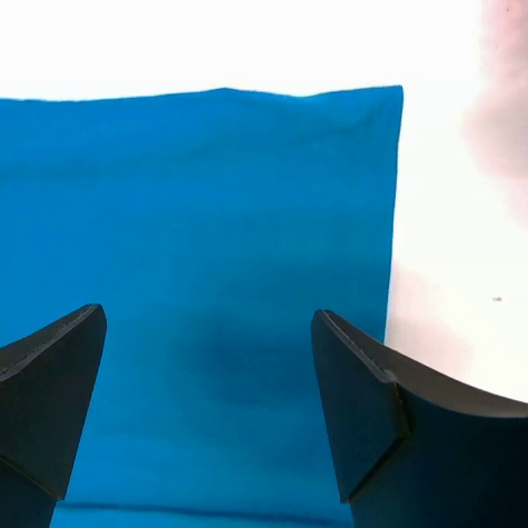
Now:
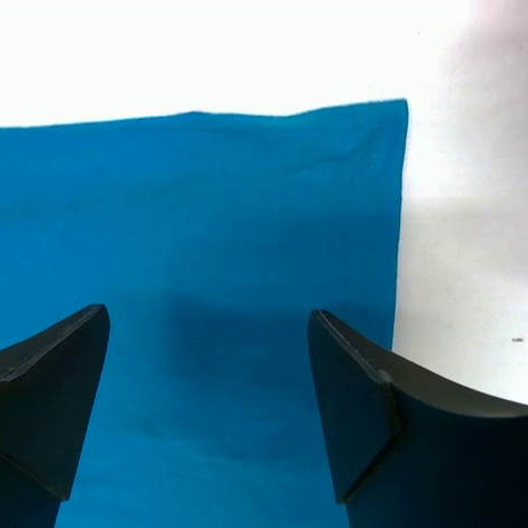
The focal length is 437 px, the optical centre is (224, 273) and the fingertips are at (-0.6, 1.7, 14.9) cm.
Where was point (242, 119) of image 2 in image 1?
[263, 96]
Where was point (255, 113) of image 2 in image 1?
[275, 92]
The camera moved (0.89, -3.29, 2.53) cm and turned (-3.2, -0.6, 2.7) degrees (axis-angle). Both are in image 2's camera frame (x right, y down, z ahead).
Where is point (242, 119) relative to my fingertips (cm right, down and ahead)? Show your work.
In image 1: (263, 96)
Lens distortion: small
With the camera's turn undone = (263, 96) rotated by (3.2, 0.6, -2.7) degrees = (259, 65)
Parallax in y = 65 − 119 = -54 px
Pixels from centre = 65 − 273 = -208 px
Depth = (focal length × move down − pixels from centre × move ahead) / parallax = (437 × (-3.29) − (-208) × 2.53) / (-54) = (-1437.73 − (-526.24)) / (-54) = -911.49 / (-54) = 16.9 cm
Right of the camera = (x − centre x) × depth / focal length = (242 − 224) × 16.9 / 437 = 0.7 cm
Down from the camera = (y − centre y) × depth / focal length = (119 − 273) × 16.9 / 437 = -6.0 cm
Offset = (right, down, depth) − fingertips = (0.7, -6.0, 16.9) − (-0.6, 1.7, 14.9) = (1.3, -7.7, 2.0) cm
Between the fingers? no
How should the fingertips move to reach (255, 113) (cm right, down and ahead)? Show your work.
In image 1: (275, 92)
Lens distortion: small
With the camera's turn undone = (275, 92) rotated by (3.2, 0.6, -2.7) degrees = (272, 60)
Parallax in y = 60 − 113 = -53 px
Pixels from centre = 60 − 273 = -213 px
Depth = (focal length × move down − pixels from centre × move ahead) / parallax = (437 × (-3.29) − (-213) × 2.53) / (-53) = (-1437.73 − (-538.89)) / (-53) = -898.84 / (-53) = 17.0 cm
Right of the camera = (x − centre x) × depth / focal length = (255 − 224) × 17.0 / 437 = 1.2 cm
Down from the camera = (y − centre y) × depth / focal length = (113 − 273) × 17.0 / 437 = -6.2 cm
Offset = (right, down, depth) − fingertips = (1.2, -6.2, 17.0) − (-0.6, 1.7, 14.9) = (1.8, -7.9, 2.1) cm
Between the fingers? no
